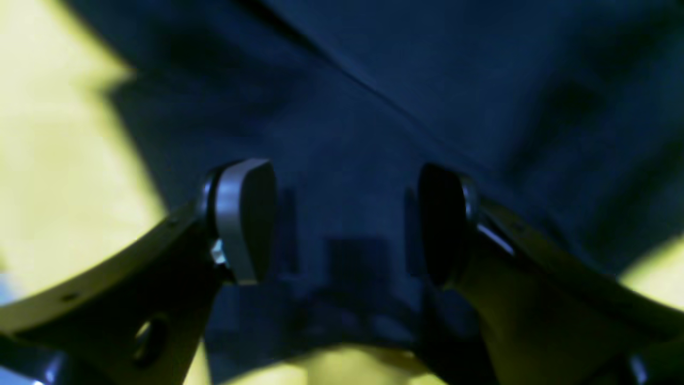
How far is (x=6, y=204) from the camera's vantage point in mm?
191

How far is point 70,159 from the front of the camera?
0.627 feet

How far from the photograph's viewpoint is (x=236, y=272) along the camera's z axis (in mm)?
85

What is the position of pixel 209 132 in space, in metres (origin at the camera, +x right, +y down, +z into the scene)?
(-0.088, -0.039, 0.192)

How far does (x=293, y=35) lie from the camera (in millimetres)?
187

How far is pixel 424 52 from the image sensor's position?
0.194 m

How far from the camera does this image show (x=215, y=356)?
187 millimetres

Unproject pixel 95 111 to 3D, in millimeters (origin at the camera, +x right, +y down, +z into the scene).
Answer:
(-163, -54, 191)

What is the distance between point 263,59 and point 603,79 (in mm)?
229

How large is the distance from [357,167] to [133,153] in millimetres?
148

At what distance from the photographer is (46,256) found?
0.193 m

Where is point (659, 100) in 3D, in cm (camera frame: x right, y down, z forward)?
(21.2, -6.2, 19.2)

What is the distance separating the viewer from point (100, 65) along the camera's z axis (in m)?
0.189

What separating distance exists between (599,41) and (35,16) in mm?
379

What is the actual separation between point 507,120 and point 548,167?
41mm

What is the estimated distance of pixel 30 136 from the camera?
190mm

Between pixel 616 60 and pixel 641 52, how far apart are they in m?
0.016

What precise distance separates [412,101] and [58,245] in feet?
0.834
